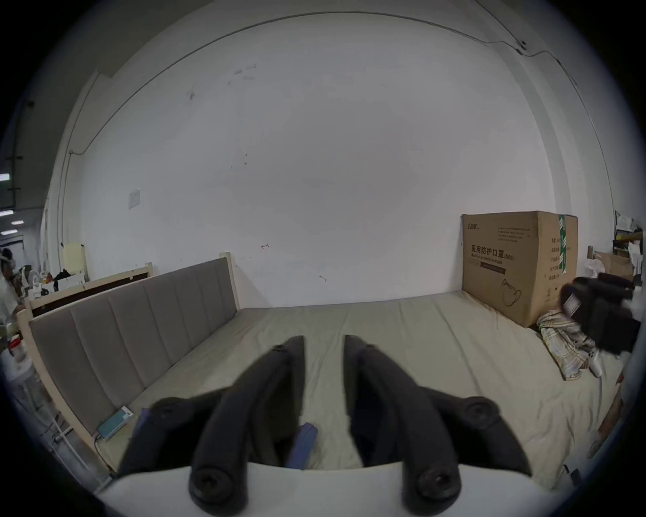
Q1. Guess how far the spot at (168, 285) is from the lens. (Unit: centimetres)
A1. Roughly 60.7 centimetres from the viewpoint.

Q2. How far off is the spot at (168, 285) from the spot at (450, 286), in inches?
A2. Best guess: 60.2 inches.

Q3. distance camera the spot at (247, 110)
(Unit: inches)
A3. Its depth is about 38.9 inches.

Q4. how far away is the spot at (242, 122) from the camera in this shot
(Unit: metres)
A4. 1.005 metres or so.

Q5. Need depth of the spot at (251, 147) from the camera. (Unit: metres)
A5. 1.033 metres from the camera.

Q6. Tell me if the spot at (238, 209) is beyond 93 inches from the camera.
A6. No

